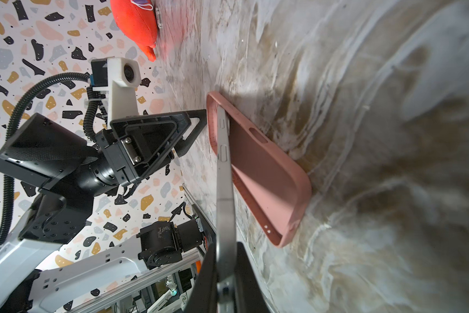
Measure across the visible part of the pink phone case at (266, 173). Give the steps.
Real size ≈ 13.8 cm
Opposite edges: (215, 91), (298, 224)
Size in the image = √((298 - 215)² + (224 - 91)²) = 157 px
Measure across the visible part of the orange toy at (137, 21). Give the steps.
Real size ≈ 8.4 cm
Opposite edges: (117, 25), (155, 18)
Size in the image = √((155 - 117)² + (25 - 18)²) = 39 px
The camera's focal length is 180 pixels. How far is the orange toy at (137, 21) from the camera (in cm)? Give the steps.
Depth = focal length · real size / size in the image = 180 · 8.4 / 39 = 38.8 cm
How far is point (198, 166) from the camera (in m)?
0.394
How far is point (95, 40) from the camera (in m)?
0.647
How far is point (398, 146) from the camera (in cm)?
6.7
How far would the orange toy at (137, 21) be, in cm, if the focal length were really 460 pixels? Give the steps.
Depth = focal length · real size / size in the image = 460 · 8.4 / 39 = 99.1 cm
